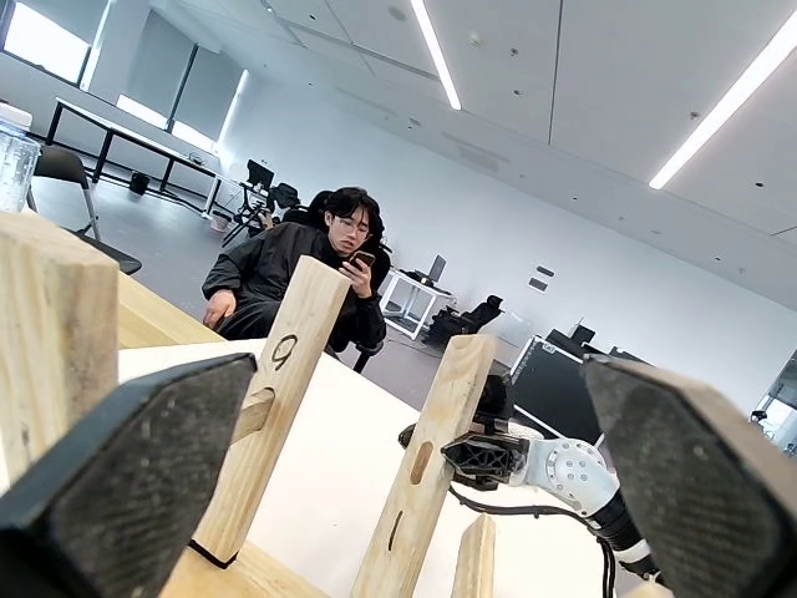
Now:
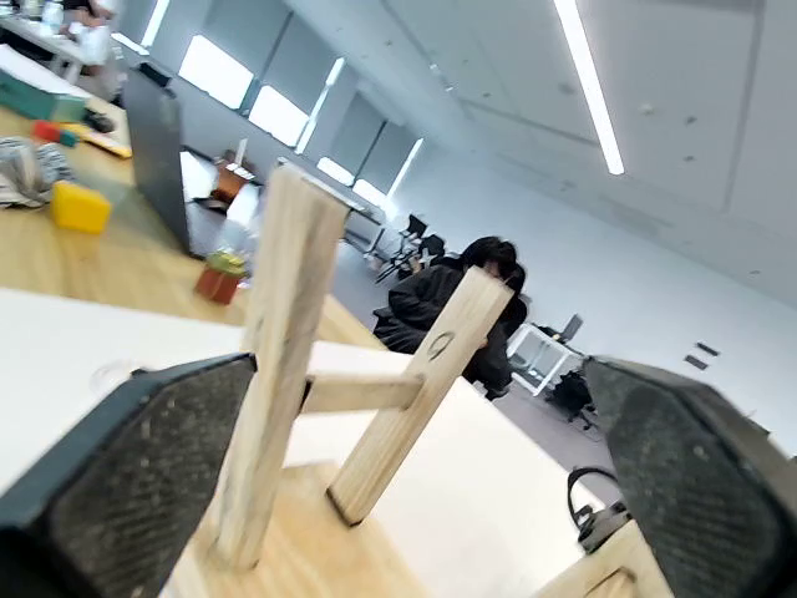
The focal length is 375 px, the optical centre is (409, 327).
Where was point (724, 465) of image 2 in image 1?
on the gripper
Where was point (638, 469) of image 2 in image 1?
on the gripper
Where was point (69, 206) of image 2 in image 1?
out of view
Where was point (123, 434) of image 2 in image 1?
on the gripper
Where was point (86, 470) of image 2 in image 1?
on the gripper
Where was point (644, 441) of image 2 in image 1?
on the gripper
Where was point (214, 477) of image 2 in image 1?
on the gripper
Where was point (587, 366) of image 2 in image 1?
on the gripper
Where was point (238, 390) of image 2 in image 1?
on the gripper
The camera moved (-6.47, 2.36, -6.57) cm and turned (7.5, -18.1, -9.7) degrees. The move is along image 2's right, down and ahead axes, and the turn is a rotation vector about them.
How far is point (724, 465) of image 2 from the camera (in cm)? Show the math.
Match in image 1: it moves with the camera, so can't triangulate
Depth by eye ≈ 5.4 cm
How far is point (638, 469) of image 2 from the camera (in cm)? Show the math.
Match in image 1: it moves with the camera, so can't triangulate
Depth by eye ≈ 7.3 cm
